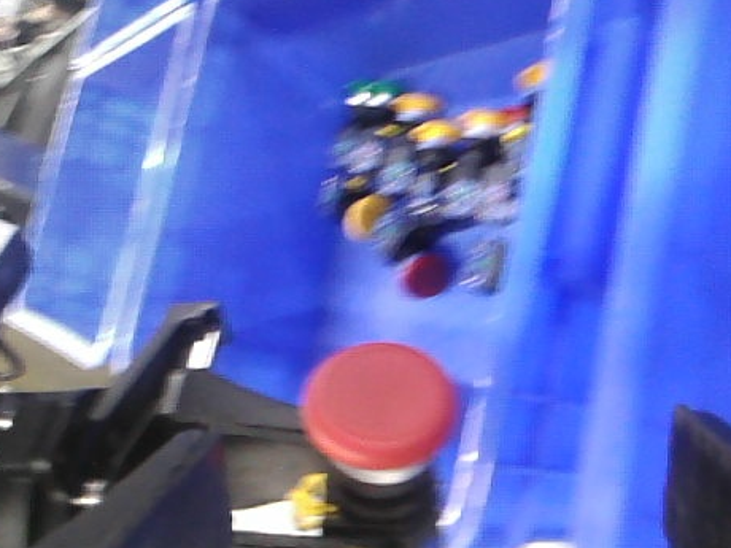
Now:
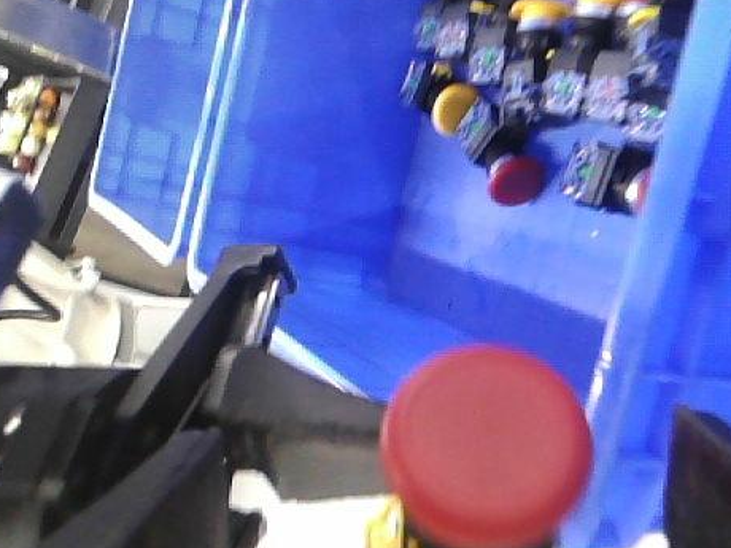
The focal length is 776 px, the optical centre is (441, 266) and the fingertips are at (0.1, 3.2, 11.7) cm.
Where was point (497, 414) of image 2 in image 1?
[385, 385]
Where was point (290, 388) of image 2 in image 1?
[230, 399]
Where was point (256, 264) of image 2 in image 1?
[201, 315]
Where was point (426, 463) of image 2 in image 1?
[332, 418]
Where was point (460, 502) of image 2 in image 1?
[357, 442]
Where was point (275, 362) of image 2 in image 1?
[218, 381]
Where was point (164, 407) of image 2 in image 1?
[125, 417]
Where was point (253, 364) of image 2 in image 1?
[200, 382]
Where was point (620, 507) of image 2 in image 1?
[503, 512]
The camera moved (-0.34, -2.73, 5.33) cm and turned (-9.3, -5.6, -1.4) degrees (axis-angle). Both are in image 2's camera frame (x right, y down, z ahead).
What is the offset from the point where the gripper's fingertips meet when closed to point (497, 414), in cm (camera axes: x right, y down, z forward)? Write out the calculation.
Same point in image 1: (385, 385)
Lens distortion: small
With the camera's turn undone = (385, 385) rotated by (9.3, 5.6, 1.4) degrees = (460, 257)
Disparity in y = 257 - 414 = -157 px
Pixels from centre = 257 - 266 = -9 px
Depth = (focal length * move down - pixels from centre * move ahead) / disparity = (776 * (-2.73) - (-9) * 5.33) / (-157) = (-2118.48 - (-47.97)) / (-157) = -2070.51 / (-157) = 13.2 cm
Right of the camera = (x - centre x) * depth / focal length = (497 - 441) * 13.2 / 776 = 1.0 cm
Down from the camera = (y - centre y) * depth / focal length = (414 - 266) * 13.2 / 776 = 2.5 cm
From the fingertips = (right, down, depth) - fingertips = (1.0, 2.5, 13.2) - (0.1, 3.2, 11.7) = (0.9, -0.7, 1.5) cm
Would closing now pinch that exact spot? no
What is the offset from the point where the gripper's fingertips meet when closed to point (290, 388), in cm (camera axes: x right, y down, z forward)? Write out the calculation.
Same point in image 1: (230, 399)
Lens distortion: small
With the camera's turn undone = (230, 399) rotated by (9.3, 5.6, 1.4) degrees = (310, 266)
Disparity in y = 266 - 388 = -122 px
Pixels from centre = 266 - 266 = 0 px
Depth = (focal length * move down - pixels from centre * move ahead) / disparity = (776 * (-2.73) - 0 * 5.33) / (-122) = (-2118.48 - 0) / (-122) = -2118.48 / (-122) = 17.4 cm
Right of the camera = (x - centre x) * depth / focal length = (290 - 441) * 17.4 / 776 = -3.4 cm
Down from the camera = (y - centre y) * depth / focal length = (388 - 266) * 17.4 / 776 = 2.7 cm
From the fingertips = (right, down, depth) - fingertips = (-3.4, 2.7, 17.4) - (0.1, 3.2, 11.7) = (-3.5, -0.5, 5.7) cm
Would closing now pinch that exact spot? no
